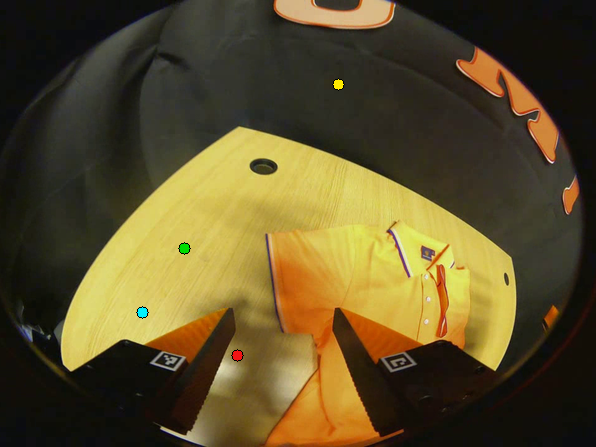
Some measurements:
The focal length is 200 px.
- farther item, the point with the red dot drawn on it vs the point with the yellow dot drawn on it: The point with the yellow dot drawn on it
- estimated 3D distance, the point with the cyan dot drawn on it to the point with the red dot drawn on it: 5.4 inches
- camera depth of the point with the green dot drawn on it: 9.8 inches
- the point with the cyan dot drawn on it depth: 6.7 inches
